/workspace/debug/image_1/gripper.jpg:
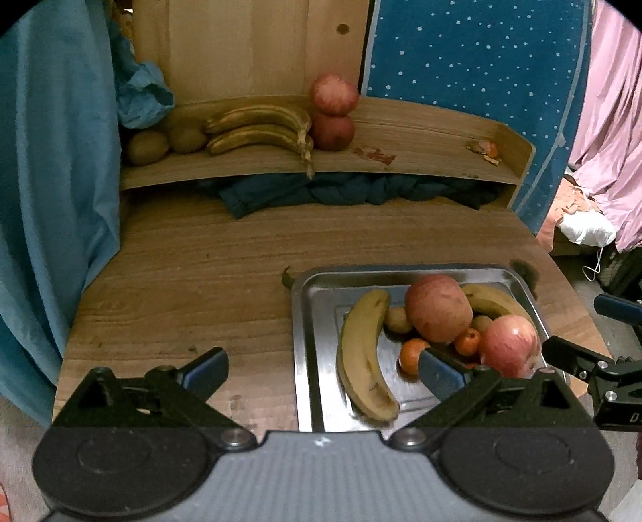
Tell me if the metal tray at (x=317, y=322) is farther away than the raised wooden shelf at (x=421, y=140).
No.
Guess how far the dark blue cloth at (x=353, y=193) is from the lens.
41.6 cm.
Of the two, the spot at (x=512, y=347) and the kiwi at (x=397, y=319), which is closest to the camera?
The spot at (x=512, y=347).
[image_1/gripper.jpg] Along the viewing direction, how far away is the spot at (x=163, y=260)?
32.8 cm.
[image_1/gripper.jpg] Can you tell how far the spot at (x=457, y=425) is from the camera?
6.2 cm.
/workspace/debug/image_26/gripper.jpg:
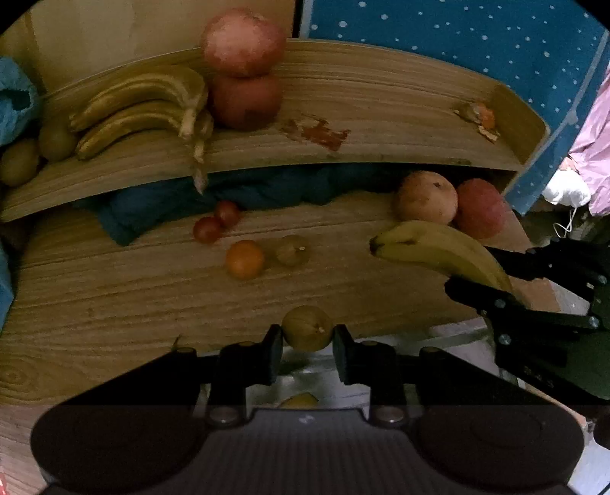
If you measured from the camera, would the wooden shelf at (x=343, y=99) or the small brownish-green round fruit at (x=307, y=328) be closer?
The small brownish-green round fruit.
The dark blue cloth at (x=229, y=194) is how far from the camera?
25.4 cm.
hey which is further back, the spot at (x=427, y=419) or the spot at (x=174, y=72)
The spot at (x=174, y=72).
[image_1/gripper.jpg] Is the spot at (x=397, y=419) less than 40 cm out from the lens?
Yes.
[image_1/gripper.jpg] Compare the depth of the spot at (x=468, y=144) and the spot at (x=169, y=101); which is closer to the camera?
The spot at (x=169, y=101).
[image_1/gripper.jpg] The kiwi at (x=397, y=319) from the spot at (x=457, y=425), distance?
21.7 cm.
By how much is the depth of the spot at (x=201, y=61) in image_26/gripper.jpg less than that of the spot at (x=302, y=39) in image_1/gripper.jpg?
12.7 cm.
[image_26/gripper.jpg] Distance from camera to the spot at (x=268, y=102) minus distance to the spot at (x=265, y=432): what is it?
15.6 cm.
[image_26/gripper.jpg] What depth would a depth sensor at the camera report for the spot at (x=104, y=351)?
19.0 cm.
